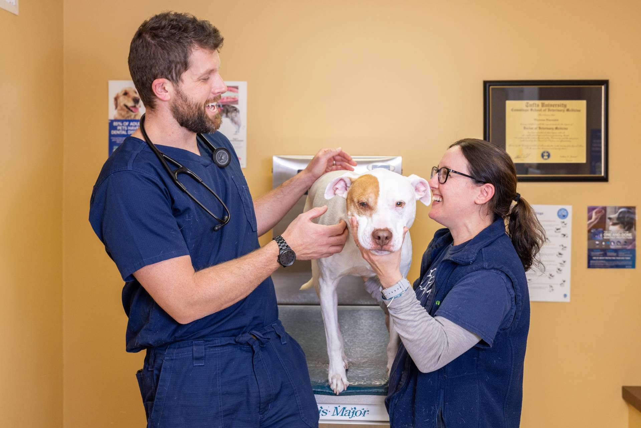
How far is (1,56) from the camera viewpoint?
201 cm

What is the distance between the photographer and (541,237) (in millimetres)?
1517

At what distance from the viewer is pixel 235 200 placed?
1.47 metres

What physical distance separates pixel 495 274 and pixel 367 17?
65.0 inches

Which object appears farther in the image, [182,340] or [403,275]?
[403,275]

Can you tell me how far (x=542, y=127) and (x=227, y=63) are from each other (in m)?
1.56

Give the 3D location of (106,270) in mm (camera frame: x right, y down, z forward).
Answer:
(-1075, 285, 2600)

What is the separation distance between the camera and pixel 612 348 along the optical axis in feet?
8.24

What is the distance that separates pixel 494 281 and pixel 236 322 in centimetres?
67

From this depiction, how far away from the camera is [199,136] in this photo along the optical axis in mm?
1562

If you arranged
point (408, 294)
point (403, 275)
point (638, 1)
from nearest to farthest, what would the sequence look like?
point (408, 294) → point (403, 275) → point (638, 1)

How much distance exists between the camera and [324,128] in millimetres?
2551

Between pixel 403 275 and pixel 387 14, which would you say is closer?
pixel 403 275

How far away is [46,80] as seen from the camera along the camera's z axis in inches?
93.7

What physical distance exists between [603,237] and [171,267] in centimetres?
216

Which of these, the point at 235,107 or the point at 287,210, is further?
the point at 235,107

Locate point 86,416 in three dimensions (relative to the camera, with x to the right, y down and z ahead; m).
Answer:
(-1.19, 1.03, 2.63)

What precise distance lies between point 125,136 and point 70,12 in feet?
2.12

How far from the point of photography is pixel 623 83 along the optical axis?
8.15 feet

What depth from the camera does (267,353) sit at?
1.41m

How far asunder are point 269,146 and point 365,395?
1354mm

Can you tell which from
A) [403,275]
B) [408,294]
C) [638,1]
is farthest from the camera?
[638,1]

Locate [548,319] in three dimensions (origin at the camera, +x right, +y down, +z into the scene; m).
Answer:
(1.11, 0.52, 2.53)
